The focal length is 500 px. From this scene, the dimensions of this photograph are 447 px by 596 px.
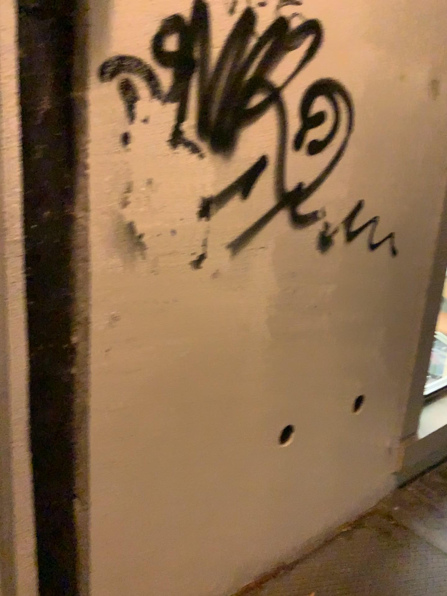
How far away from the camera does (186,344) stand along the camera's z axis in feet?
3.91

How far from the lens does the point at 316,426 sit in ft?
5.43

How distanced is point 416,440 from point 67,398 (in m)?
1.71

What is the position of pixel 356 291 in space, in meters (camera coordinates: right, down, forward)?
(0.43, 0.00, 1.62)

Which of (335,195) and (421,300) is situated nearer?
(335,195)

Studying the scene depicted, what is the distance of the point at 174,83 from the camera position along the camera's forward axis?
40.6 inches

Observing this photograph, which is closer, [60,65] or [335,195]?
[60,65]

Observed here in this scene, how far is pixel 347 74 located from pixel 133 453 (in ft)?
3.65

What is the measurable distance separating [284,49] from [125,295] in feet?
2.23

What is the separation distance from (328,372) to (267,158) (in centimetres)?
75

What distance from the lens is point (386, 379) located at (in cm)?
190

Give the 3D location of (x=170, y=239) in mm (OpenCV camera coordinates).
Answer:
(-115, -112, 1082)

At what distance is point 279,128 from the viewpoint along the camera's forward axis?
1.21 metres

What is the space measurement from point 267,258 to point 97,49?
2.06ft

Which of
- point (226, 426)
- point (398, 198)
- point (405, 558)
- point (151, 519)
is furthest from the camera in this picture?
point (405, 558)

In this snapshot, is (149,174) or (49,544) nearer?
(149,174)

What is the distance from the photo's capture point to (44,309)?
3.16 feet

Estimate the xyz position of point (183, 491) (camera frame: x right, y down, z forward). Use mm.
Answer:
(-101, 524, 1304)

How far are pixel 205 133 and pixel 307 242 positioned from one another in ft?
1.52

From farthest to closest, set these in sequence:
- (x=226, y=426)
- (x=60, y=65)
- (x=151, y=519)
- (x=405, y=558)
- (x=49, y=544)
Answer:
(x=405, y=558) → (x=226, y=426) → (x=151, y=519) → (x=49, y=544) → (x=60, y=65)

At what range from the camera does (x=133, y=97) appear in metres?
0.95

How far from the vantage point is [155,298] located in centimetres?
110

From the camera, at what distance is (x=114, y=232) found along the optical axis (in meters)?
1.00
